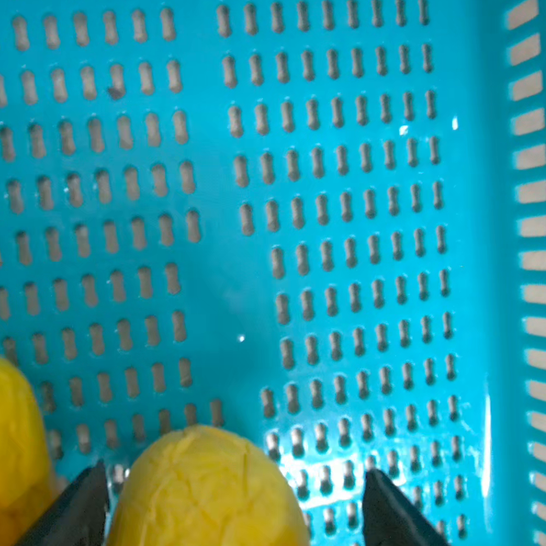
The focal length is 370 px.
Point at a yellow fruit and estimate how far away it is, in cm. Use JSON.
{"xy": [208, 538], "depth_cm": 7.8}
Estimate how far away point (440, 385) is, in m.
0.138
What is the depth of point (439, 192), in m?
0.135
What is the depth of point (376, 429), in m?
0.135
